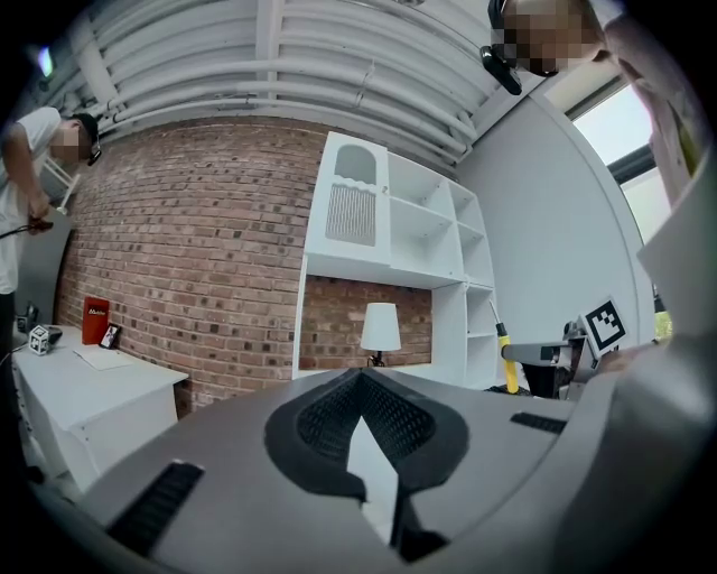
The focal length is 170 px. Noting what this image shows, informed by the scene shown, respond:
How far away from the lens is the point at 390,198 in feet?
2.23

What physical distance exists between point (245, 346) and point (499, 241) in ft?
5.74

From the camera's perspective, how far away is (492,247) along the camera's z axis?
43.70 inches

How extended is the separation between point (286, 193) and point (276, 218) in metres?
0.17

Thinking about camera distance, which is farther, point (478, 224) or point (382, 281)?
point (478, 224)

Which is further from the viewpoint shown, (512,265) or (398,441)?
(512,265)

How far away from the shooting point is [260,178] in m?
0.82

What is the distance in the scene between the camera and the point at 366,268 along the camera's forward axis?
63.7 centimetres

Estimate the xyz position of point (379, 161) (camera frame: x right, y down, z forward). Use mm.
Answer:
(96, -581, 683)

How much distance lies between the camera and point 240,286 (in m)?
0.71

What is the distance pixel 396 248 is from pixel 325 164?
549 millimetres

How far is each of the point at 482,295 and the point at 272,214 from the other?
1266 mm

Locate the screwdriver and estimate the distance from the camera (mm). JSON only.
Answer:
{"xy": [506, 358], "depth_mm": 203}

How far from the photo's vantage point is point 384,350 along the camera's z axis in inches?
22.41

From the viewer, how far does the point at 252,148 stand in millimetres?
830

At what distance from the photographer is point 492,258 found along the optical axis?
110.9cm

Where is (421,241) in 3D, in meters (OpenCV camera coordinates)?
(0.389, -0.277, 0.988)

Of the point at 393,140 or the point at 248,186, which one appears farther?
the point at 393,140
